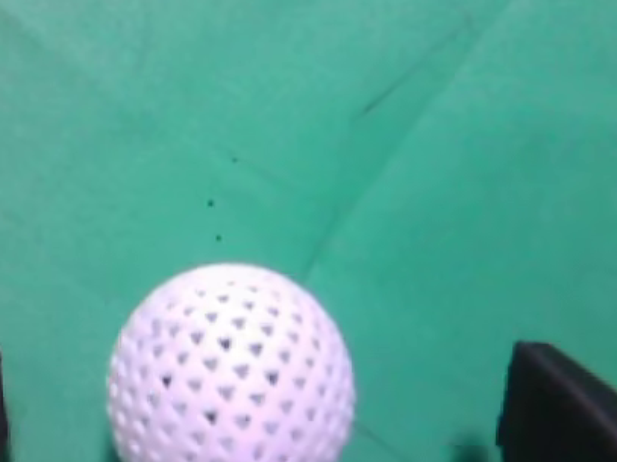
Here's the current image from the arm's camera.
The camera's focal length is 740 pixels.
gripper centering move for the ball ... 4 millimetres to the left; 9 millimetres up
